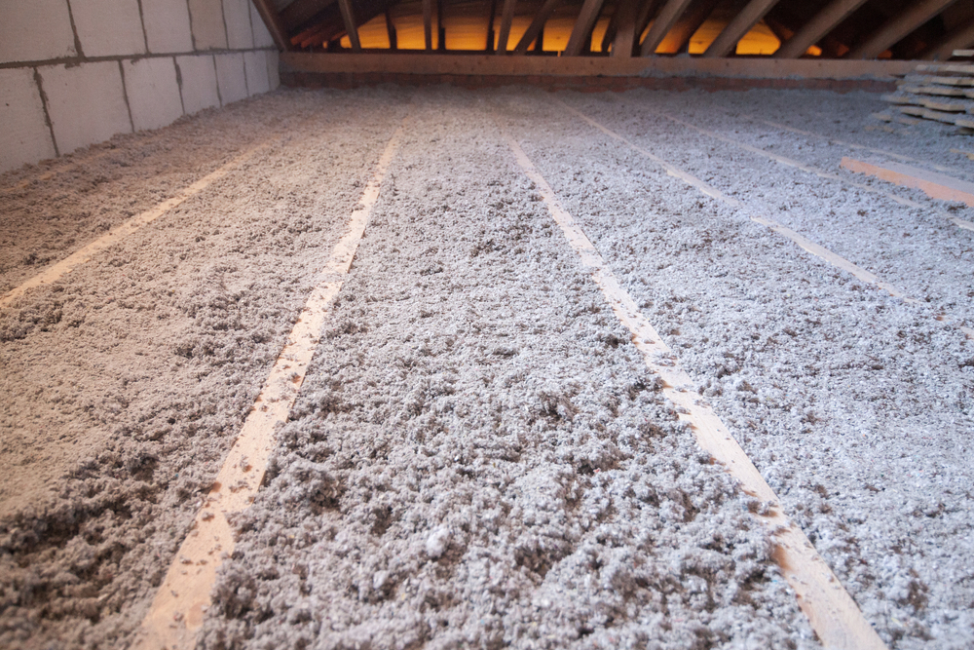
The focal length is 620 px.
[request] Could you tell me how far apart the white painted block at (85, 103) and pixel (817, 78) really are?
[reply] 449cm
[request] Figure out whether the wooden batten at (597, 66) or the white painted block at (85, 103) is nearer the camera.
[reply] the white painted block
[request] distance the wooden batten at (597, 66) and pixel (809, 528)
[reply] 391cm
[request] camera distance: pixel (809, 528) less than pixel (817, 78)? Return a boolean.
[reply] true
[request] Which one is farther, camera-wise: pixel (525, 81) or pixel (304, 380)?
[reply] pixel (525, 81)
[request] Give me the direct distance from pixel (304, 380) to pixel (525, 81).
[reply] 362cm
